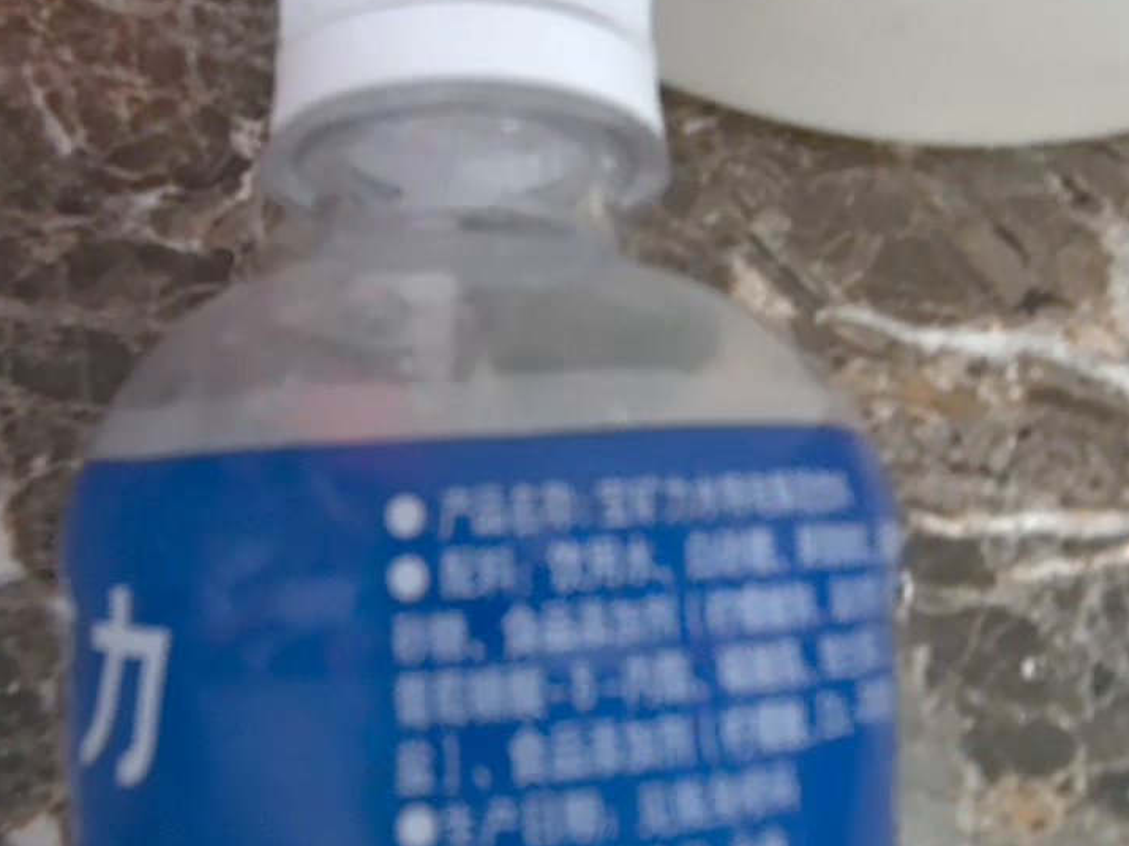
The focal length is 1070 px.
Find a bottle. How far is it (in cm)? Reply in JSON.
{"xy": [487, 539], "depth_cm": 5.3}
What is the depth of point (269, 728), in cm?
5.3
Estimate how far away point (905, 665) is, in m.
0.12
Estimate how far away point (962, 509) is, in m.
0.13
